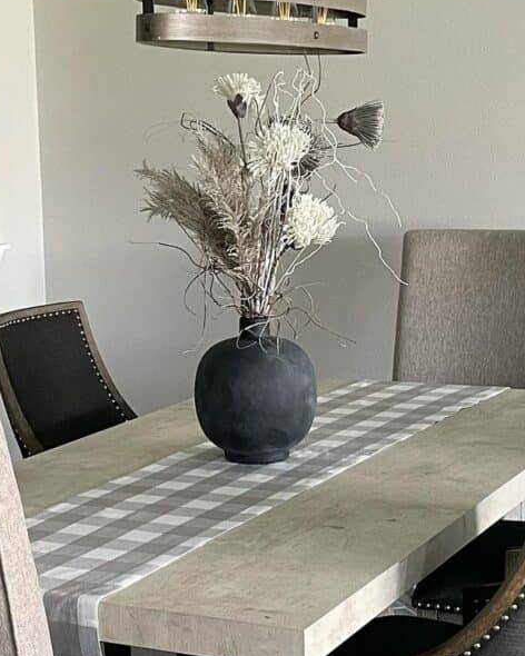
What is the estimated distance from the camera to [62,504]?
2.57 meters

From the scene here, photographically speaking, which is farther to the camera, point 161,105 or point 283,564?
point 161,105

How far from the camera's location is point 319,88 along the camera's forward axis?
4.37m

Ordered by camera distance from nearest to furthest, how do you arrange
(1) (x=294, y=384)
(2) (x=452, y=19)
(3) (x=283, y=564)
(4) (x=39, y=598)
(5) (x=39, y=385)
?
1. (4) (x=39, y=598)
2. (3) (x=283, y=564)
3. (1) (x=294, y=384)
4. (5) (x=39, y=385)
5. (2) (x=452, y=19)

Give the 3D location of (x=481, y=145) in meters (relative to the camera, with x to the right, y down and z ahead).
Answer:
(0.64, -0.54, 4.19)

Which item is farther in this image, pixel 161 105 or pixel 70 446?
pixel 161 105

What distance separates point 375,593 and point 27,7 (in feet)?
10.4

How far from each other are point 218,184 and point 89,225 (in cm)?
229

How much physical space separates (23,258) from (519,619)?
3064mm

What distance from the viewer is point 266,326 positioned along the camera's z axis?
2.77m

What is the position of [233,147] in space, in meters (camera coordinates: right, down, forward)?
(-0.05, -0.34, 2.62)

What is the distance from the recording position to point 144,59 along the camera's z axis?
464 centimetres

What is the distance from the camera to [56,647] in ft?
6.82

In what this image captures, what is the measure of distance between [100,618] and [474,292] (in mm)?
2119

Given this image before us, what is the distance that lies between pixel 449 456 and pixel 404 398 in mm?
626

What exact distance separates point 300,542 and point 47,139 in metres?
2.84

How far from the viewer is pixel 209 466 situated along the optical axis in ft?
9.30

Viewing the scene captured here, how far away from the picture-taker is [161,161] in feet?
15.4

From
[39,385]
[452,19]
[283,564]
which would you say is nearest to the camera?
[283,564]

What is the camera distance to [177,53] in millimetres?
4570

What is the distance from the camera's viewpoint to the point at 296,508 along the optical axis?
8.22 ft

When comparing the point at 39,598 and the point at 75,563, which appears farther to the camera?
the point at 75,563

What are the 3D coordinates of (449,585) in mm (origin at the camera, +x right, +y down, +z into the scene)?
(393, 541, 2978)
